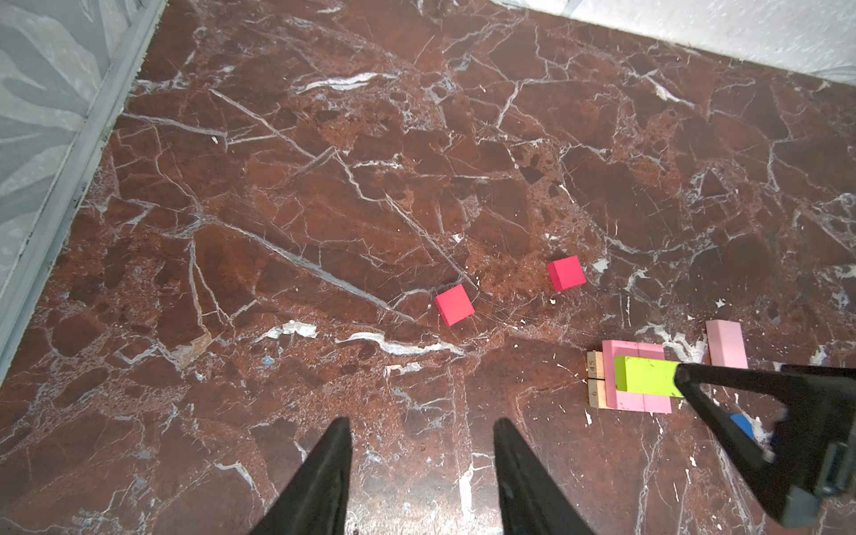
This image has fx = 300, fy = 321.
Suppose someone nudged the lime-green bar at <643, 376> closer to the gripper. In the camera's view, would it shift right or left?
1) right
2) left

2)

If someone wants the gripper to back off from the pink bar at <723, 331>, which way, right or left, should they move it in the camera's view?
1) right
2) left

2)

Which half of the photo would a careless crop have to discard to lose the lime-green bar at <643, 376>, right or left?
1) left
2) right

2)

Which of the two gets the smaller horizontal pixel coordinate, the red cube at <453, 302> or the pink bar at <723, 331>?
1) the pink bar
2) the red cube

2)

